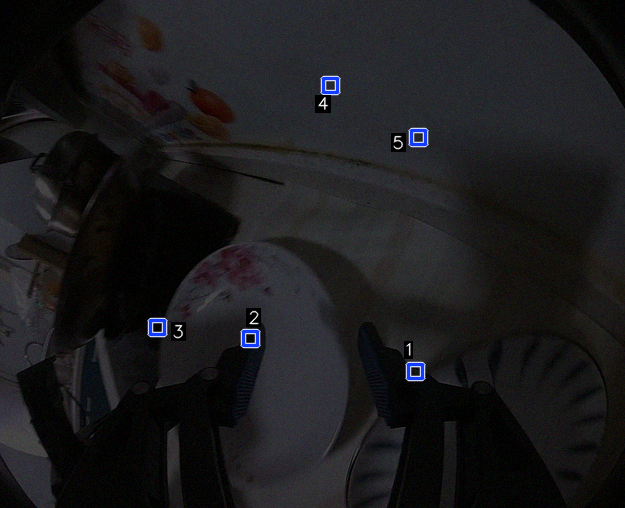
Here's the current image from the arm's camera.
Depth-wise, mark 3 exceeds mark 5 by 6.3 in.
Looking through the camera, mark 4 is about 3.9 in away.
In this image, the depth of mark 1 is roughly 3.1 in.
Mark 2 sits 4.0 in from the camera.
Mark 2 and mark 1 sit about 2.8 in from each other.
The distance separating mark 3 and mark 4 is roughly 12.6 in.
